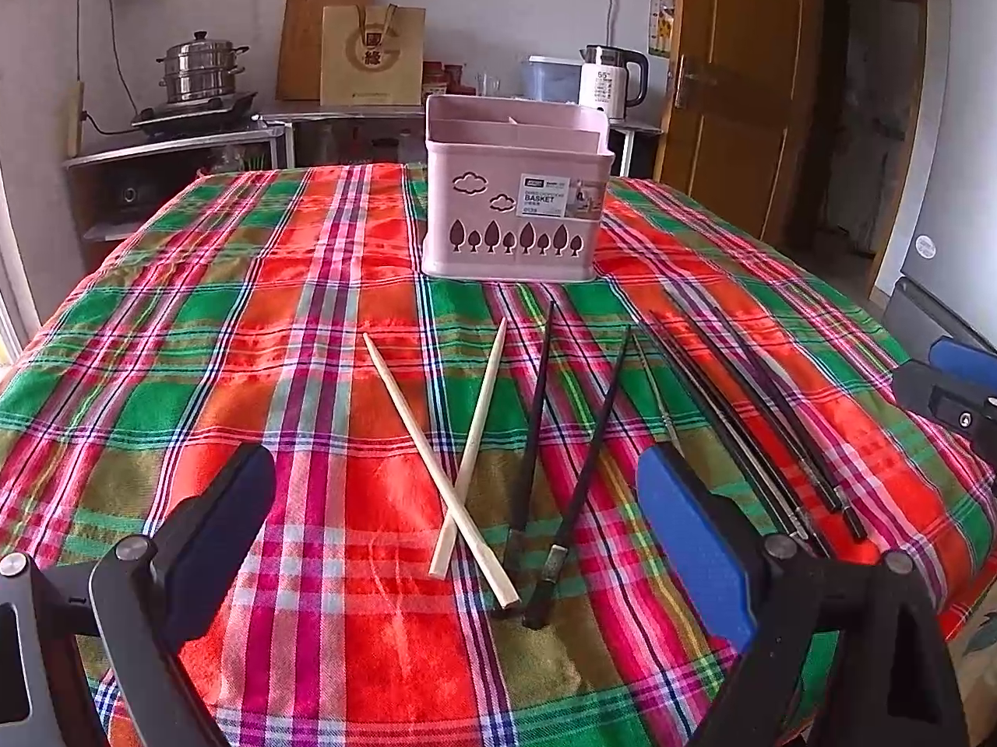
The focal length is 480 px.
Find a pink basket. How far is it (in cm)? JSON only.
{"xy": [517, 173], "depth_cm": 35.2}
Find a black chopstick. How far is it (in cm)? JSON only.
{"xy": [539, 609], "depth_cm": 15.3}
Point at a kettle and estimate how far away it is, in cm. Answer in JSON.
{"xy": [604, 75], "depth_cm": 124.1}
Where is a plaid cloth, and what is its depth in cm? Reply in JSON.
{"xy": [214, 334], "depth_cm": 29.4}
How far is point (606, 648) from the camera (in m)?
0.138
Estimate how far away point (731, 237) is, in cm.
53.7
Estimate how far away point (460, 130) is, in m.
0.378
